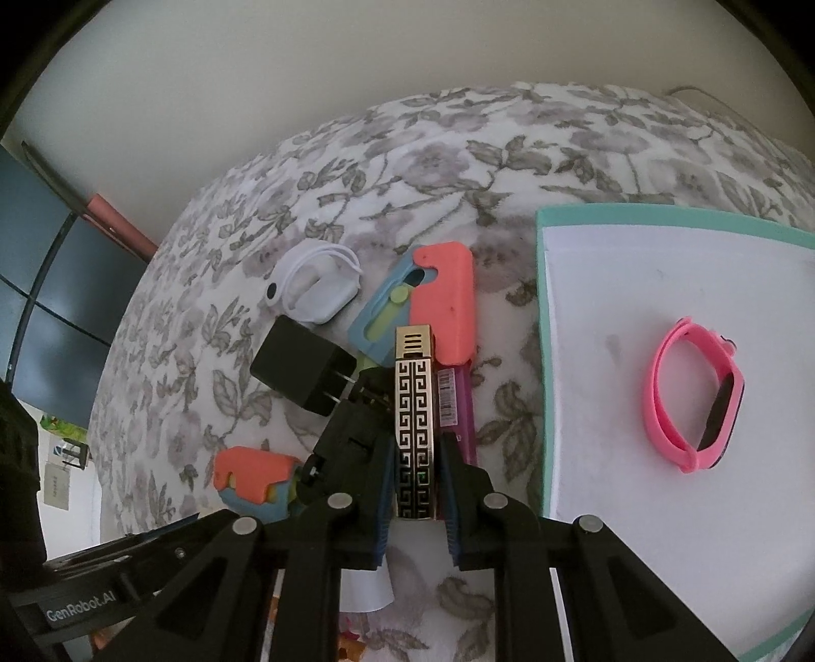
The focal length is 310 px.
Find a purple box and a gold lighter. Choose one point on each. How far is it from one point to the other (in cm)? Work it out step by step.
Purple box: at (461, 408), depth: about 13.3 cm
Gold lighter: at (415, 423), depth: about 11.8 cm
Difference in the image plane: about 2.0 cm
Depth difference = 13.3 - 11.8 = 1.5 cm
Straight-line distance = sqrt(difference in the image plane^2 + depth difference^2) = sqrt(2.0^2 + 1.5^2) = 2.5 cm
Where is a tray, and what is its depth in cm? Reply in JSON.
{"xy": [612, 224], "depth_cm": 12.7}
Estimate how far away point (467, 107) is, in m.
0.25
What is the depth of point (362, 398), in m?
0.14
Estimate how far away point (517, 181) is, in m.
0.18
